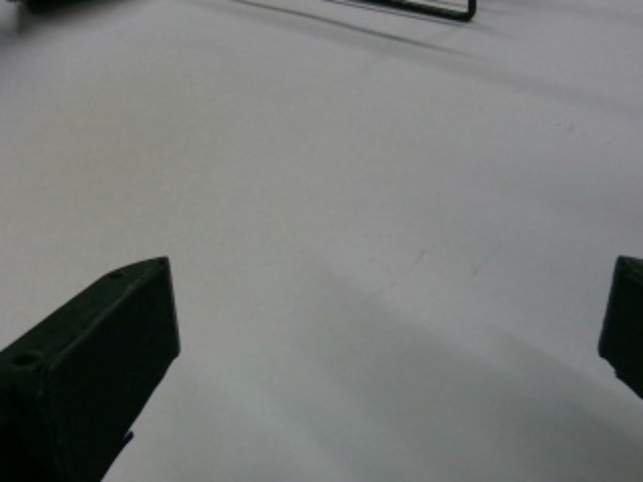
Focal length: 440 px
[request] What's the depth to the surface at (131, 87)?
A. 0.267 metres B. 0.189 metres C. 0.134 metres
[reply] A
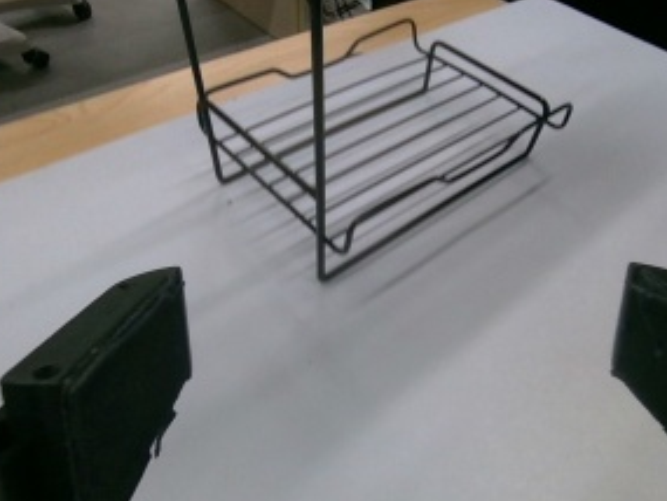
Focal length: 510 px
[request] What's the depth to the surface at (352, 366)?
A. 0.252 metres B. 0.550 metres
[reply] A
